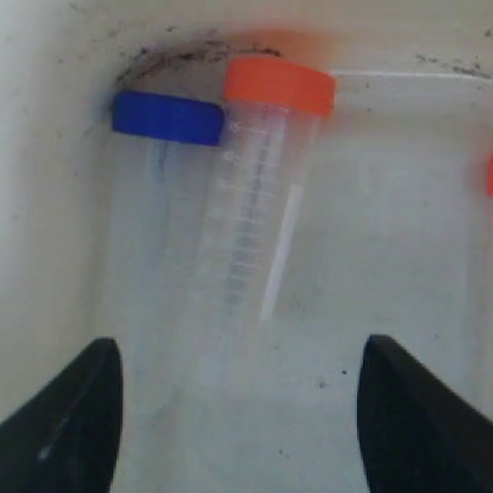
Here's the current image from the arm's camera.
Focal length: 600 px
1. Side offset from my fingertips to the orange-capped tube at (258, 198) in mm? Roughly is fine. Return JSON. Use signs: + is right.
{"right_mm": 7}
2. In this picture, the blue-capped tube at (166, 117) is left of the gripper or right? Return JSON.
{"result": "left"}
3. Would the hand remain short of the blue-capped tube at (166, 117) following a 39 mm forward move along its axis? Return JSON.
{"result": true}
